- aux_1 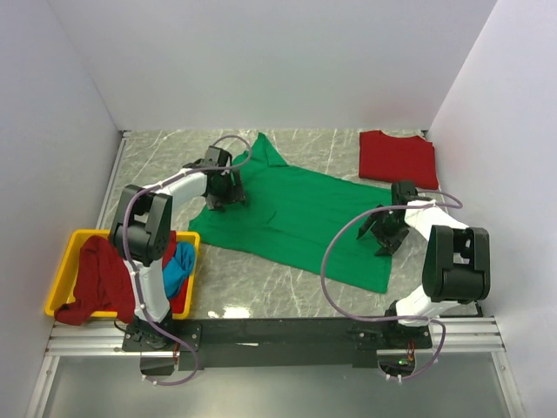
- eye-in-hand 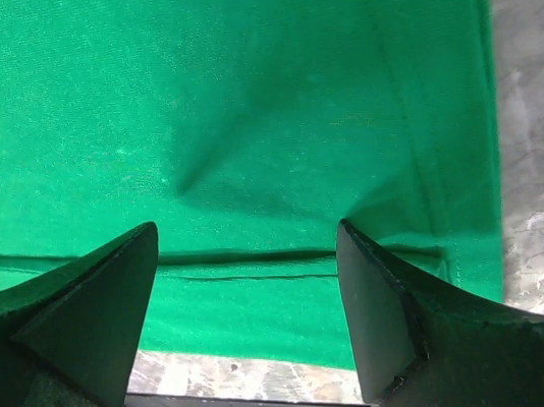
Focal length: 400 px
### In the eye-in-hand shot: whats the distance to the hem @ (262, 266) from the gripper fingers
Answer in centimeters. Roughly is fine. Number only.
3

